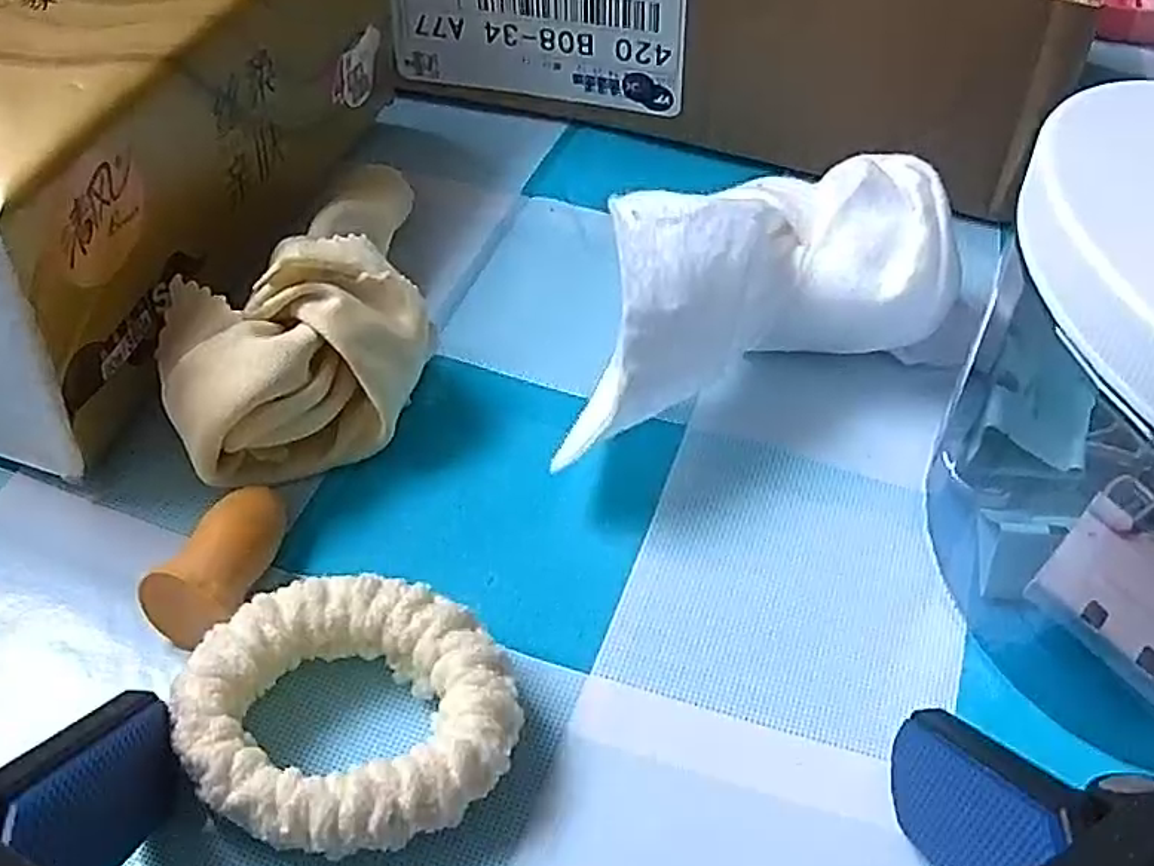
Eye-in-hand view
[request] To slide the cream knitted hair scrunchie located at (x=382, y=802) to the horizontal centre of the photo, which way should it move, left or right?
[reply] Right.
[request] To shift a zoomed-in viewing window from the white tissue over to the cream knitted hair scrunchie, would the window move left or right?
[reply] Left.
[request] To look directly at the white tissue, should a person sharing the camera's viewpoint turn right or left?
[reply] Right.
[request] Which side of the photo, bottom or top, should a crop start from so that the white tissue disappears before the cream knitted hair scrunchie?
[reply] Top.
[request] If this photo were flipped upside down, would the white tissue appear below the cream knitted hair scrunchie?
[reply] Yes.
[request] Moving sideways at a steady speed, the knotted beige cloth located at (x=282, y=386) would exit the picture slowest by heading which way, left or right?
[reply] Right.
